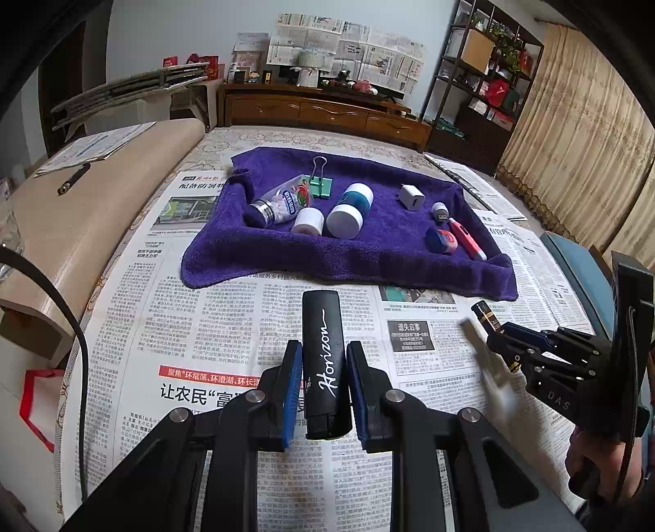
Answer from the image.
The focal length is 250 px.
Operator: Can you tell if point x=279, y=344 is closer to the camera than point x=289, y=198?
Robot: yes
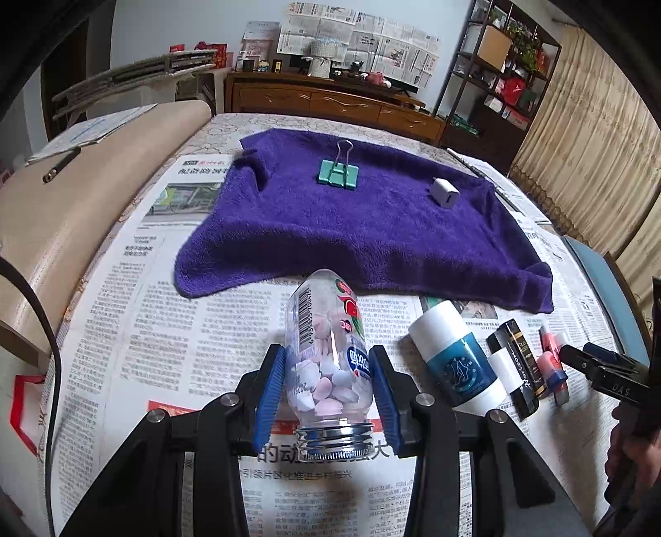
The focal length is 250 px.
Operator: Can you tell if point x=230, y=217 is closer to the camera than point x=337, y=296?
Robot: no
